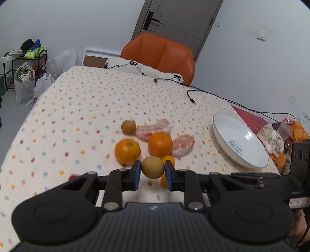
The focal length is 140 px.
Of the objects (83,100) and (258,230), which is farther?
(83,100)

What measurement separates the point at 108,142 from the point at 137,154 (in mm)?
60

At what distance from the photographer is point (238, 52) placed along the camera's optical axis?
1042mm

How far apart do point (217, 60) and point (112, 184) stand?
1635 mm

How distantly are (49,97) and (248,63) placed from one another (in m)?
1.355

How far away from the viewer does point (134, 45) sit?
77.2 cm

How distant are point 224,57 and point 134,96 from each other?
1.333 metres

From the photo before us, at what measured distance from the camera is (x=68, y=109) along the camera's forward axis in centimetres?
24.8

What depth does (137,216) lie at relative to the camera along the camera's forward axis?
2.08 inches

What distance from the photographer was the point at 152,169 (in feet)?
0.467

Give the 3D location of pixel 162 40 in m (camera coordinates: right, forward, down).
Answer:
(0.055, 0.822, -0.588)

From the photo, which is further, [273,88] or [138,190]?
[273,88]

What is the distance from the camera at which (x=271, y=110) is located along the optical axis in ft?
2.529

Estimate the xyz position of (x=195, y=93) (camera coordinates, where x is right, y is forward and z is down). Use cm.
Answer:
(17.3, 57.1, -15.2)

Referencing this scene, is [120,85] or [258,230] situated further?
[120,85]

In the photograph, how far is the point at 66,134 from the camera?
8.04 inches

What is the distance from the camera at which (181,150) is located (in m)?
0.248
